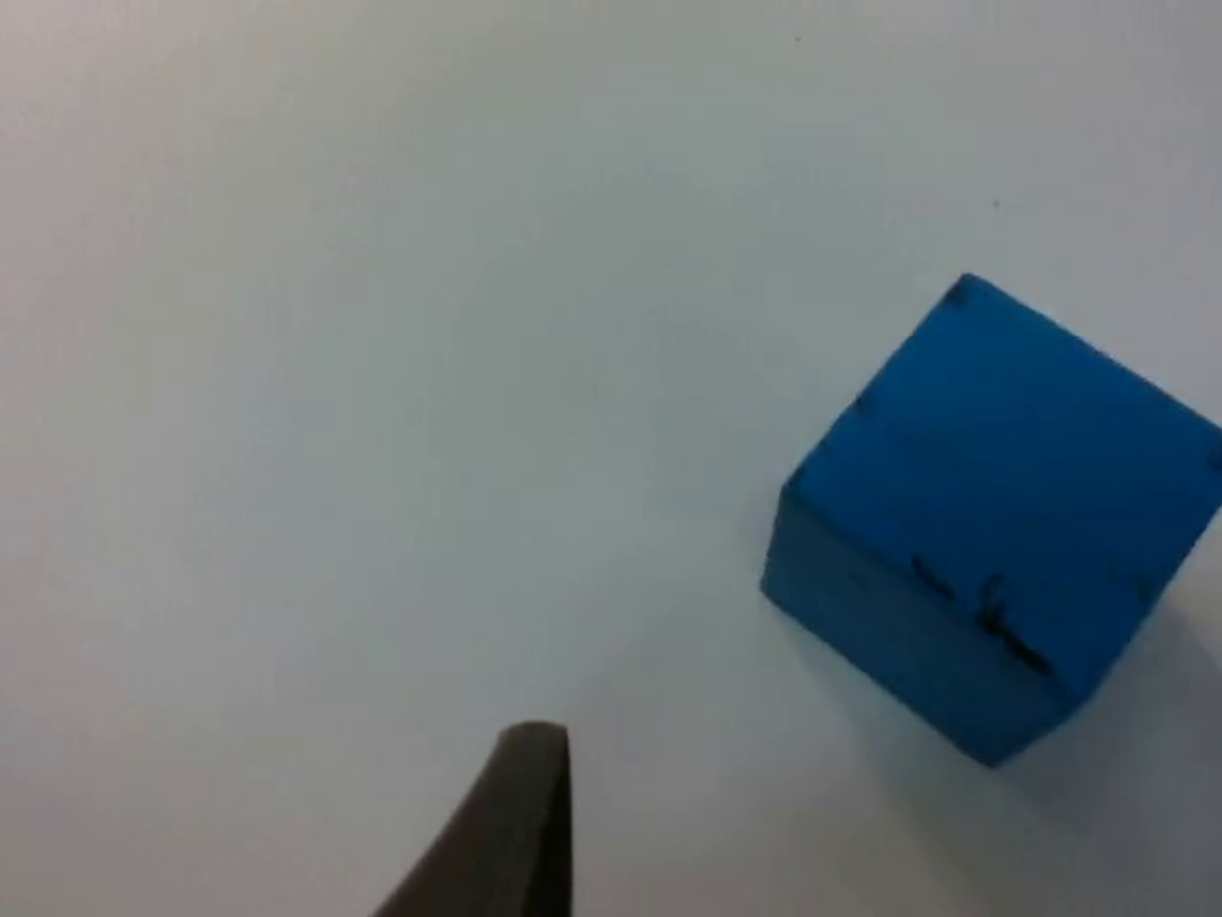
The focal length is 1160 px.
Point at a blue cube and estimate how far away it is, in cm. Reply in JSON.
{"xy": [993, 518], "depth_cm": 16.1}
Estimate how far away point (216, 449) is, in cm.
21.9
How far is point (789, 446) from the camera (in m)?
0.22
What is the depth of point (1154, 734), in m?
0.20
